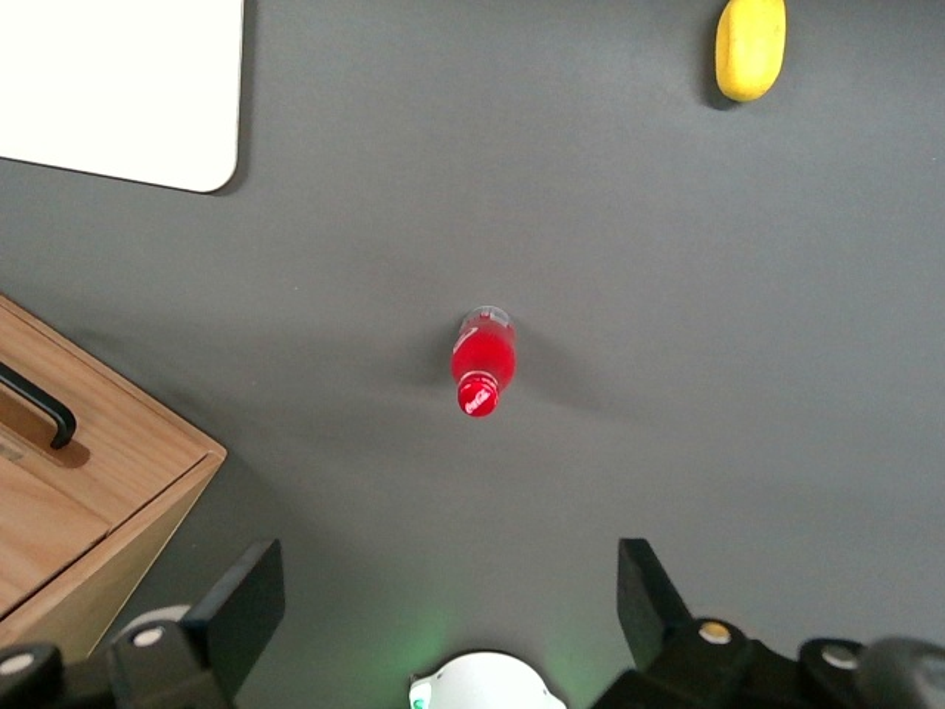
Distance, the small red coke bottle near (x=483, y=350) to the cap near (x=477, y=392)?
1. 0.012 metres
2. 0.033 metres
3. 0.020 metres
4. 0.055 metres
4.
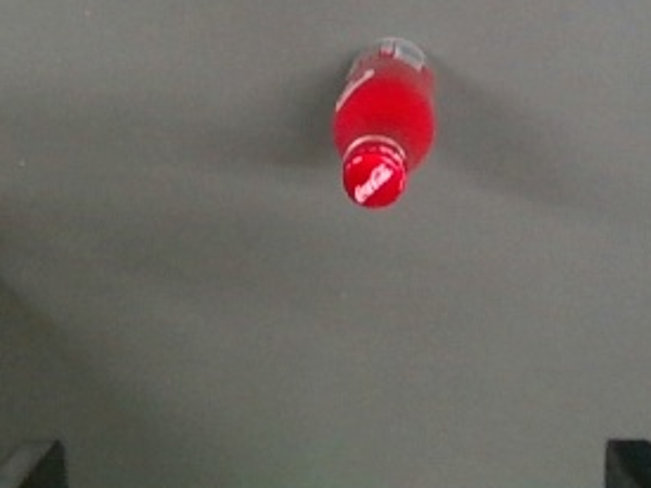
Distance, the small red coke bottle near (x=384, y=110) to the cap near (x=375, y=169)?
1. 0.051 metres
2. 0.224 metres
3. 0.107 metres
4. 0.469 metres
1.
